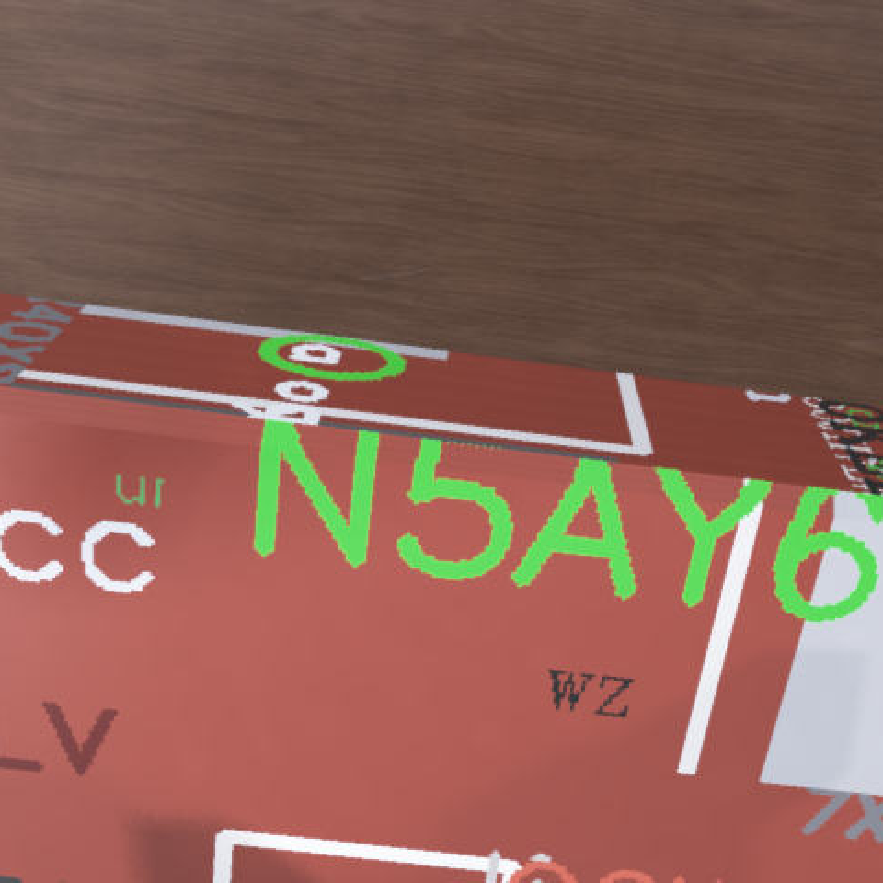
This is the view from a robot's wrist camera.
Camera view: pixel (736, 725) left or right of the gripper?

right

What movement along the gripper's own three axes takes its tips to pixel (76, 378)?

left by 1.2 inches, up by 1.0 inches and forward by 1.2 inches

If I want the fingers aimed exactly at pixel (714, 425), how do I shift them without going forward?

right by 1.3 inches and up by 0.7 inches

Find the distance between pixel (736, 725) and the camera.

5.1 inches

